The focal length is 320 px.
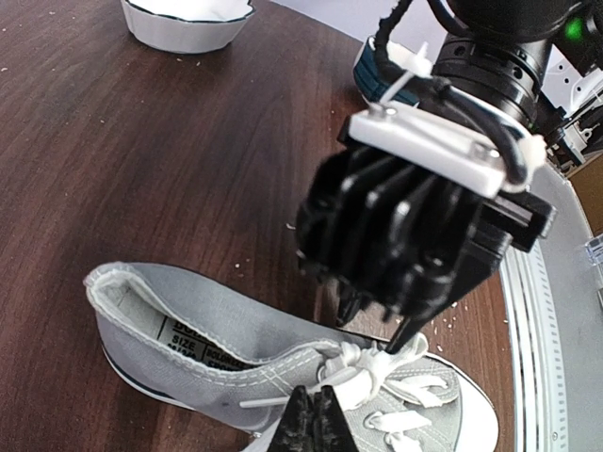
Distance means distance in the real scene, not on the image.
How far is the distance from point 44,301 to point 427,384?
0.215m

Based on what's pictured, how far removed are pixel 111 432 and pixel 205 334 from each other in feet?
0.262

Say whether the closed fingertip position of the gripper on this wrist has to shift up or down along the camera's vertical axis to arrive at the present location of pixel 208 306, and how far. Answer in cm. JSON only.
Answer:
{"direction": "up", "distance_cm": 2.1}

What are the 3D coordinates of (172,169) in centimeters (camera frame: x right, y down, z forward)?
(-9.3, -4.5, 19.9)

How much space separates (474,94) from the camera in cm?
11.3

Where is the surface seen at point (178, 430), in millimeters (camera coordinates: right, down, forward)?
(-66, 99, 131)

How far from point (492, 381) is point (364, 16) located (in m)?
0.542

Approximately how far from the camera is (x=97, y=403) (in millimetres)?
119

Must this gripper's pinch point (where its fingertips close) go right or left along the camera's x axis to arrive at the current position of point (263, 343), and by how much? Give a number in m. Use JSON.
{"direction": "left", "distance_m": 0.022}

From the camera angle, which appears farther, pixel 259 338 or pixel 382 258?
pixel 259 338

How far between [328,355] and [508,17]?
0.149 metres

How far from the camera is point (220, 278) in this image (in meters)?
0.181

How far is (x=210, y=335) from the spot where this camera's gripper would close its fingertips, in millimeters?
52

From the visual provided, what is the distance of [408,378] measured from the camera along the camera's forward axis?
0.511 ft

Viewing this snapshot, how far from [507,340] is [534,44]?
0.277 m

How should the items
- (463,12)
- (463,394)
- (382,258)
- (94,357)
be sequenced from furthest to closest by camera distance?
(463,394) → (94,357) → (463,12) → (382,258)

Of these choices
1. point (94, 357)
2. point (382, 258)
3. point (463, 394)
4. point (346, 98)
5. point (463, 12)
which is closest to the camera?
point (382, 258)

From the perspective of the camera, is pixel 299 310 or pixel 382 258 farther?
pixel 299 310

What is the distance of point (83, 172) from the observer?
6.61 inches

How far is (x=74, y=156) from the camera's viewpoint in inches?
6.64

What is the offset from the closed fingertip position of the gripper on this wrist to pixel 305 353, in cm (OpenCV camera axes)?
(-0.3, -0.6, 2.6)

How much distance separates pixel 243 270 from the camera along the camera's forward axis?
189 mm

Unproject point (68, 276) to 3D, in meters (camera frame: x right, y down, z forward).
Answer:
(-0.133, 0.023, 0.139)

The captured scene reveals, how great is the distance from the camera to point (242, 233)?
20.1cm

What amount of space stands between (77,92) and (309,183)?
0.679 ft

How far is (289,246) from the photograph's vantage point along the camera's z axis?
0.212 metres
